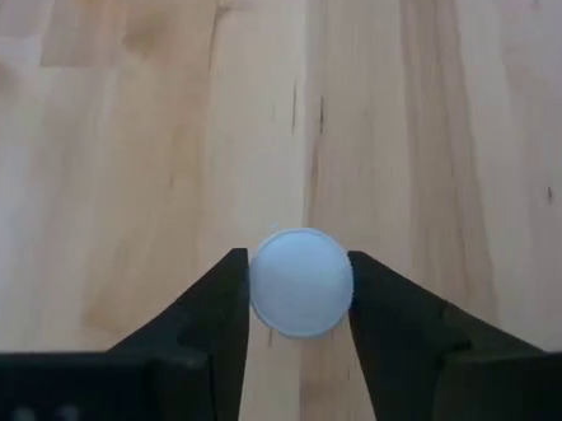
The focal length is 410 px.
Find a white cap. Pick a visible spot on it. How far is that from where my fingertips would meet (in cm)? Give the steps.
Where the fingertips would meet: pixel (299, 267), depth ≈ 11.0 cm
White cap: pixel (300, 280), depth ≈ 9.8 cm
Forward = object depth - fingertip depth = 9.8 - 11.0 = -1.2 cm
Right of the fingertips ≈ -0.1 cm
Down from the fingertips ≈ 0.1 cm
Distance = sqrt(forward^2 + right^2 + down^2) = sqrt((-1.2)^2 + (-0.1)^2 + 0.1^2) = 1.2 cm
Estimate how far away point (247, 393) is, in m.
0.155
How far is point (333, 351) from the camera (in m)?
0.156
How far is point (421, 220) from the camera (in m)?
0.167
